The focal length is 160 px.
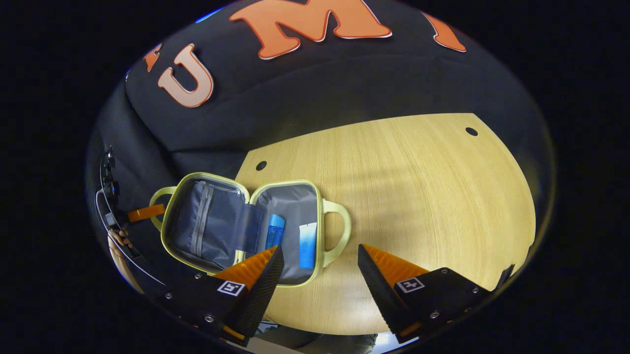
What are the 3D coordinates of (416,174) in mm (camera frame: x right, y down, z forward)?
(280, -22, 380)

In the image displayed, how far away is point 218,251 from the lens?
1.158ft

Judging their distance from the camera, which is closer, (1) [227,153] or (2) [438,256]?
(2) [438,256]

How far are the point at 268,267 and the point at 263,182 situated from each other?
503 mm

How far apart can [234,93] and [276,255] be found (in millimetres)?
541

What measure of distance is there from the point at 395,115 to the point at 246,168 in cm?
68.0

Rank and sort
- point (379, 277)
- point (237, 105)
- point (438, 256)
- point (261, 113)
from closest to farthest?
point (379, 277)
point (438, 256)
point (237, 105)
point (261, 113)

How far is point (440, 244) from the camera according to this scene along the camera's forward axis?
0.247 meters

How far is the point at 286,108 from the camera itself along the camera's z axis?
0.492 metres

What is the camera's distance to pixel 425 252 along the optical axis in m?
0.253

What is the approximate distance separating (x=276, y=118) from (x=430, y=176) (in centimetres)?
55.7

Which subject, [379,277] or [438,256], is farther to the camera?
[438,256]

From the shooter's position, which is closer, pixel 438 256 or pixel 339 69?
pixel 438 256

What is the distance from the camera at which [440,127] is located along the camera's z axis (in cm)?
43.9

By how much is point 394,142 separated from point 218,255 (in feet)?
2.255

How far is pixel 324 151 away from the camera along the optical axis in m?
0.560

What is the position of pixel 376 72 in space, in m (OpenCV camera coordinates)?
(0.181, -0.373, 0.341)

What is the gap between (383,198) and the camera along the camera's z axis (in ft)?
1.237

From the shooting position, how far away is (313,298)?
0.268 metres

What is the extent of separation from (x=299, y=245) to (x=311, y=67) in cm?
55.5

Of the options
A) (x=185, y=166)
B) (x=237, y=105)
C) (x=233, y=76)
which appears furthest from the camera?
(x=185, y=166)

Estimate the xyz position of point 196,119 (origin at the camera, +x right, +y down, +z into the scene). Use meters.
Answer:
(-0.476, -0.278, 0.448)

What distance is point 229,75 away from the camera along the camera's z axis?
32.6 cm
